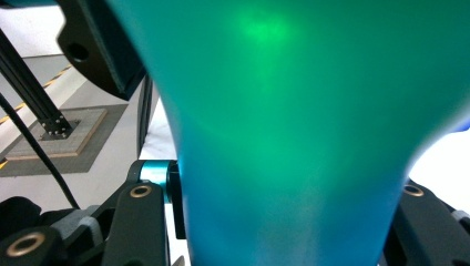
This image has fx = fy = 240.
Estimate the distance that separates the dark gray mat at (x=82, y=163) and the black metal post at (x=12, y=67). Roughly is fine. 58cm.
